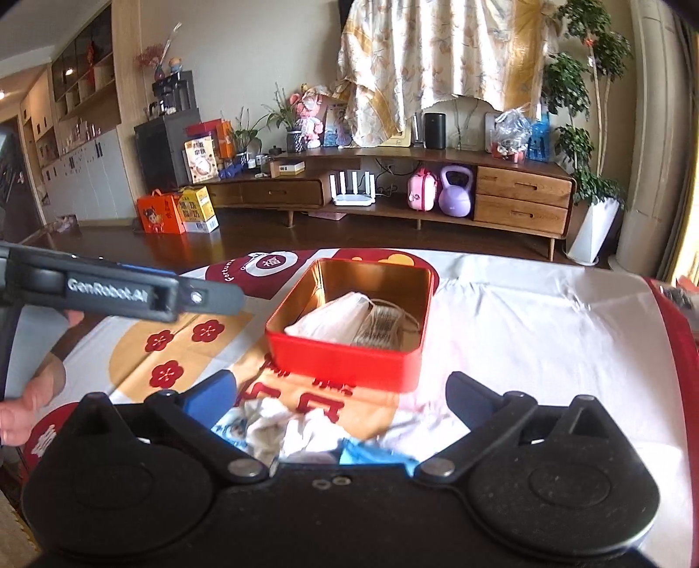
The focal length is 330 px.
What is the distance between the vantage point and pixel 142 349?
1.412 feet

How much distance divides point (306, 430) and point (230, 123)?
235.7 cm

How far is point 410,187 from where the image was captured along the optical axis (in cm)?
157.2

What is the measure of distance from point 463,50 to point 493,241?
105.8 cm

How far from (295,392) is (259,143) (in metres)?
2.12

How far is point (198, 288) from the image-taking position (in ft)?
0.47

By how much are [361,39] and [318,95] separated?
44.6 cm

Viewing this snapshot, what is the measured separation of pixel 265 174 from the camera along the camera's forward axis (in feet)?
5.98

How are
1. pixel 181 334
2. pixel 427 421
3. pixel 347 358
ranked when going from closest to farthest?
1. pixel 427 421
2. pixel 347 358
3. pixel 181 334

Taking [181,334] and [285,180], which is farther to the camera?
[285,180]

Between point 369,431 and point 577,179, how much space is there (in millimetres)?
1585

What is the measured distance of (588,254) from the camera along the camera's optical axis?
1.35 metres

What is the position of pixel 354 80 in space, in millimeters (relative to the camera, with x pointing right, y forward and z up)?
(63, 1429, 1138)

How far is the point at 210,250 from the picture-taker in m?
1.86

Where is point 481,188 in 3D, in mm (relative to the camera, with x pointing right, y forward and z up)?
(665, 1405, 525)

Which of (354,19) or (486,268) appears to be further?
(354,19)

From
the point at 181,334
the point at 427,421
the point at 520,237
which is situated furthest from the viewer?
the point at 520,237

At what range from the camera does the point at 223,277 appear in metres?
0.59

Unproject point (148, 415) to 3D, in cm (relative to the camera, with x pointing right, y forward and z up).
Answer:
(-5.4, 7.5, -3.3)

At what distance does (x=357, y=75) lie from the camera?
1408mm

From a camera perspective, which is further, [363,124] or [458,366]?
[363,124]

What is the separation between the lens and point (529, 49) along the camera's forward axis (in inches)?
42.12

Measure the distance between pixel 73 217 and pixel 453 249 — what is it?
4300mm
